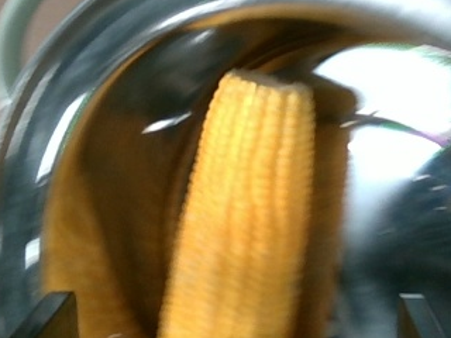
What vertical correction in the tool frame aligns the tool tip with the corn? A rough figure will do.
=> up 5 mm
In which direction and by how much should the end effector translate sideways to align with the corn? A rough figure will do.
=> left 3 mm
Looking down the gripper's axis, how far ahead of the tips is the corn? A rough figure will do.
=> about 35 mm
